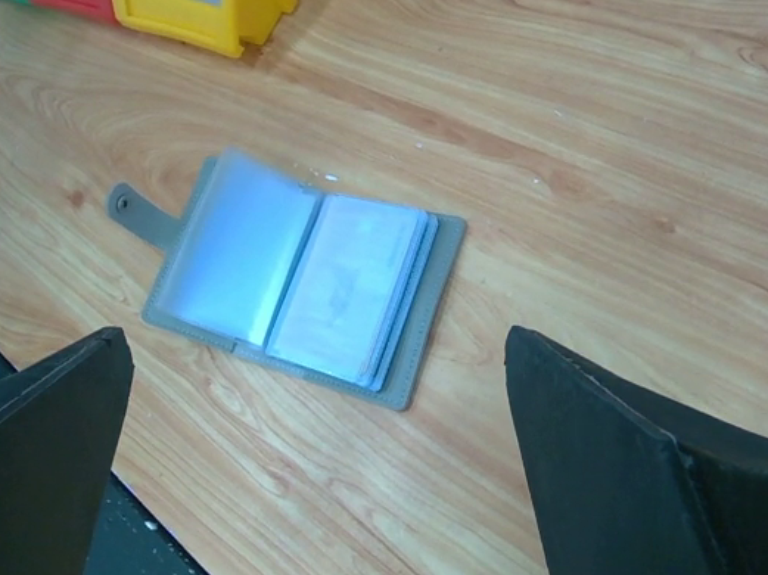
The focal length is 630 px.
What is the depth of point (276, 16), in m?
0.428
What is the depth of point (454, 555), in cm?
27.6
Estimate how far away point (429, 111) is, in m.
0.361
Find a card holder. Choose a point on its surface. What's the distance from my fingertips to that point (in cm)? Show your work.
Where the fingertips would meet: pixel (291, 344), depth ~ 14.9 cm
Card holder: pixel (233, 248), depth ~ 34.3 cm
Ahead = object depth - fingertip depth = 34.3 - 14.9 = 19.4 cm
Right of the fingertips ~ -3.9 cm
Down from the fingertips ~ -2.8 cm
Straight-line distance = sqrt(ahead**2 + right**2 + down**2) = sqrt(19.4**2 + (-3.9)**2 + (-2.8)**2) = 20.0 cm
